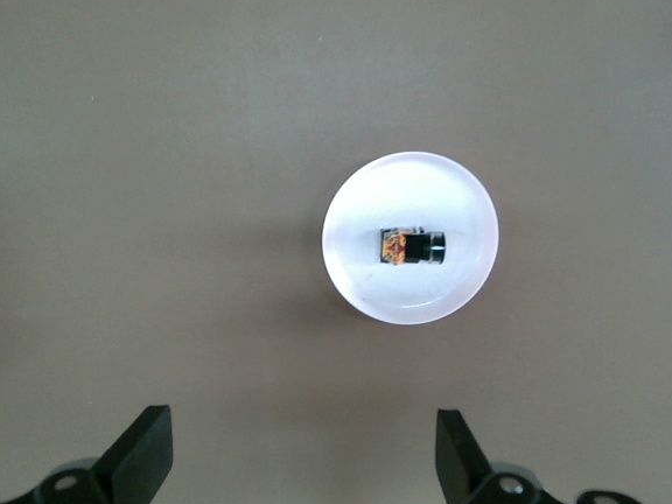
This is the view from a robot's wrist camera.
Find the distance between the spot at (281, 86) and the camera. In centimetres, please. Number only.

46.0

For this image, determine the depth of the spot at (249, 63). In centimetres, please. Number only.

45.6

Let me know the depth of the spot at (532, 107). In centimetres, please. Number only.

46.3

